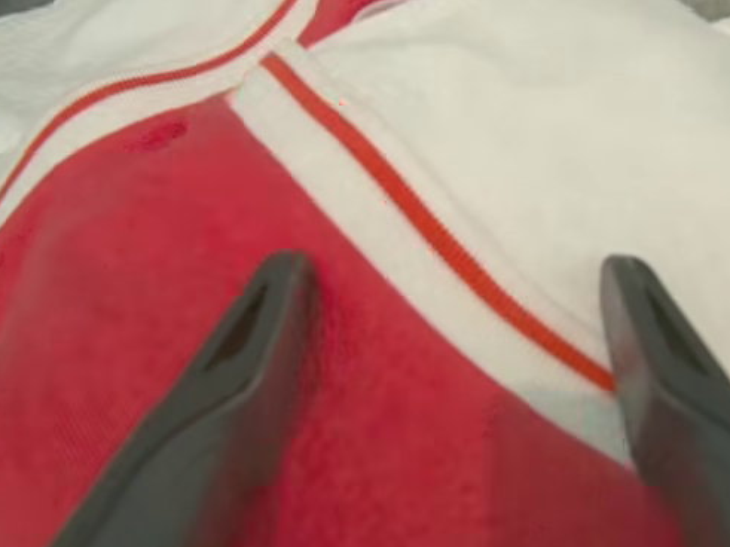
* **pixel (579,128) distance from lens:** 11.8 cm
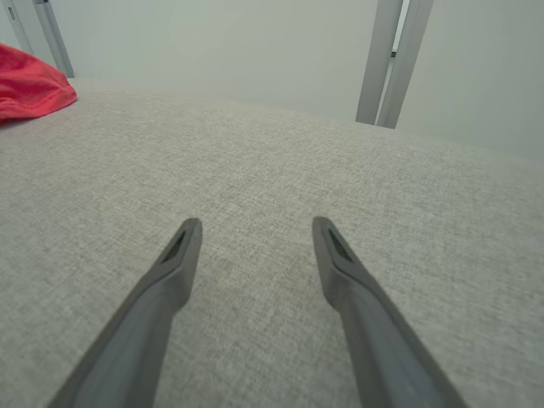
* **the wall at (223,45) distance from lens:** 61.7 cm
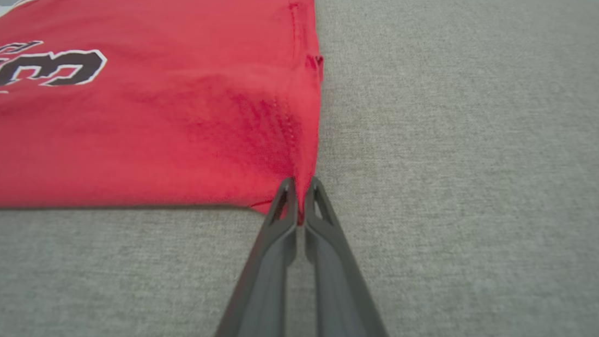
* **pixel (529,92) distance from lens:** 15.1 cm
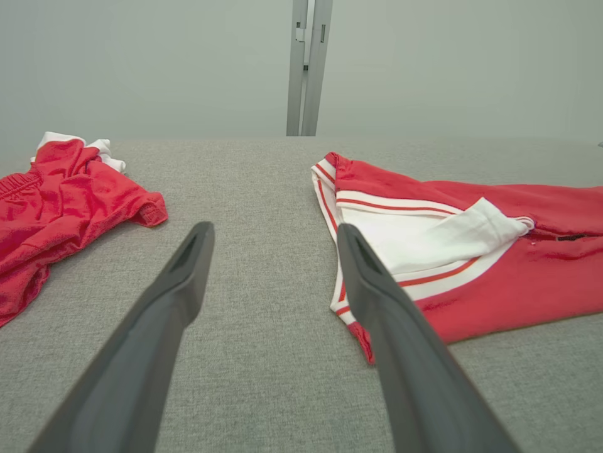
* **the neckline at (367,212) distance from lens:** 29.1 cm
